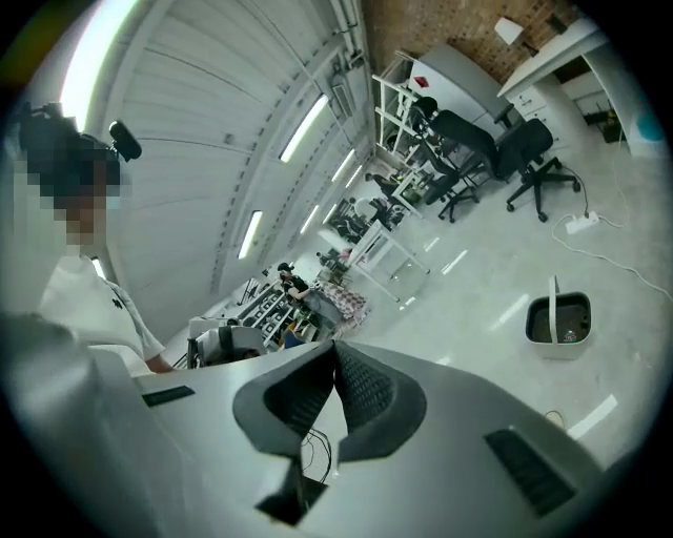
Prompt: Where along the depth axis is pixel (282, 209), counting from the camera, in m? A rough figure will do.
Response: 4.15

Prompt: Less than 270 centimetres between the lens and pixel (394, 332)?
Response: yep

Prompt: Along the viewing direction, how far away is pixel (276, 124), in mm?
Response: 1680

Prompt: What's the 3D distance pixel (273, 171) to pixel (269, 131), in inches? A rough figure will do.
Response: 42

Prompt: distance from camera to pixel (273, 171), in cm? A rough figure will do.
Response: 275

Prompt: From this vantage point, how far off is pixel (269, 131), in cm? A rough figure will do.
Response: 173

